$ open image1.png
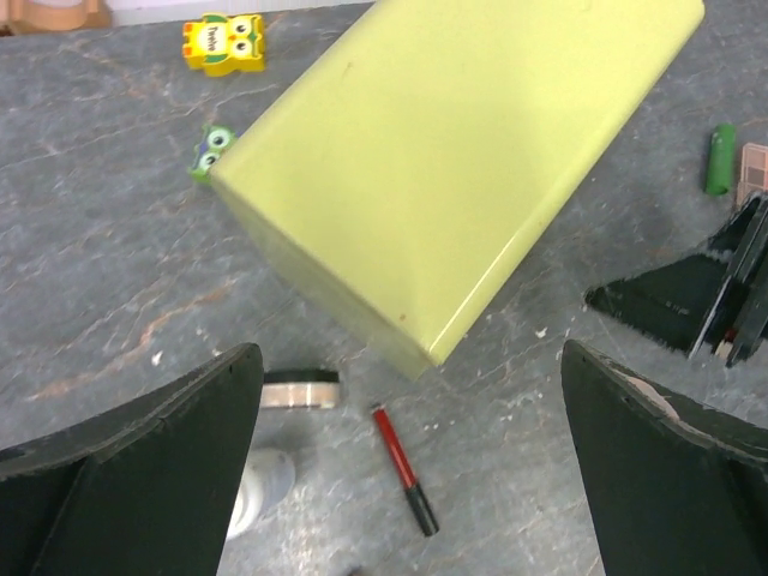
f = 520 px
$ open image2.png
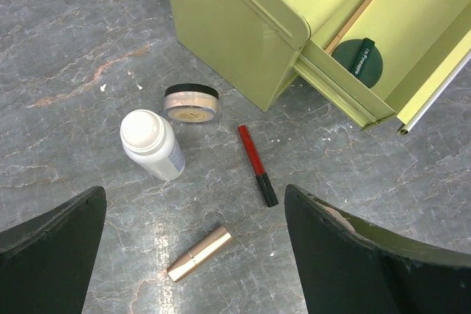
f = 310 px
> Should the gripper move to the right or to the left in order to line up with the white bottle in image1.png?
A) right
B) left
B)
